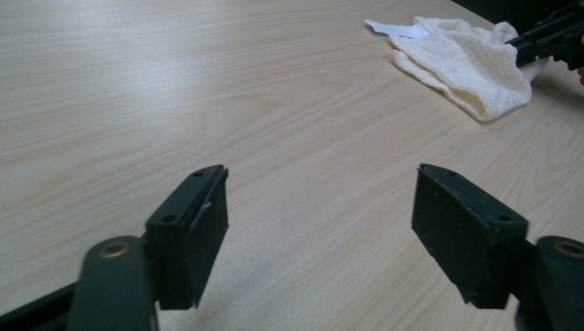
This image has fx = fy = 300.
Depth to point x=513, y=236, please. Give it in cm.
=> 6.8 cm
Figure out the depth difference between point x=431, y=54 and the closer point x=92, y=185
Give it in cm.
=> 18.8 cm
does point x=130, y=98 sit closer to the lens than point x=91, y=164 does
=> nope
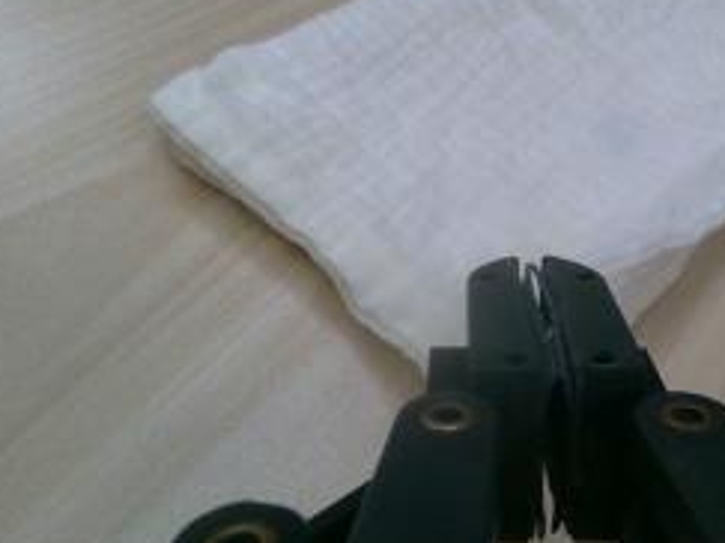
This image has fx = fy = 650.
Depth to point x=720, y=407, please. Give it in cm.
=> 6.7 cm
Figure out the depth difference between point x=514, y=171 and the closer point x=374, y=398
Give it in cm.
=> 3.5 cm
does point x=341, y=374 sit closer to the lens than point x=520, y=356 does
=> nope
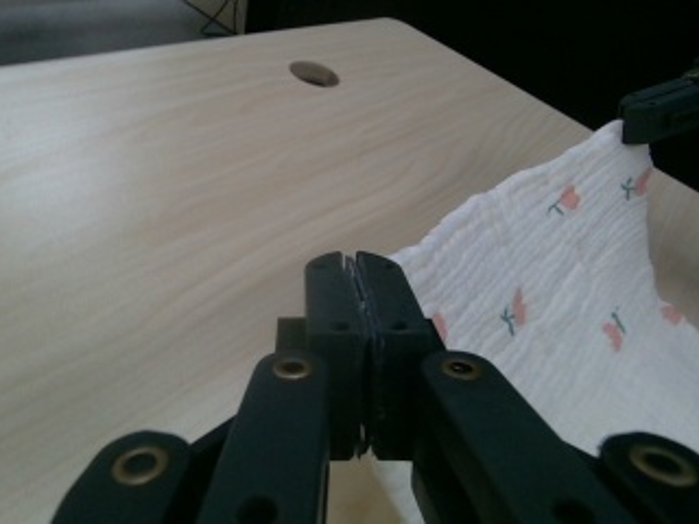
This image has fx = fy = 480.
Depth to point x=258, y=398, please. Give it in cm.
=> 6.4 cm
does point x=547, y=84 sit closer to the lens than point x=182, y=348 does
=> nope
